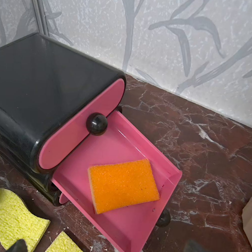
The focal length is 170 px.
Q1. Quick check: fingertips to the orange sponge near 123,185, along the approach axis, how far (mm)? Roughly is fine. Reply in plain English.
A1. 169 mm.

Q2. Would a move to the left bring the gripper in line with the orange sponge near 123,185? True or false?
A2. False.

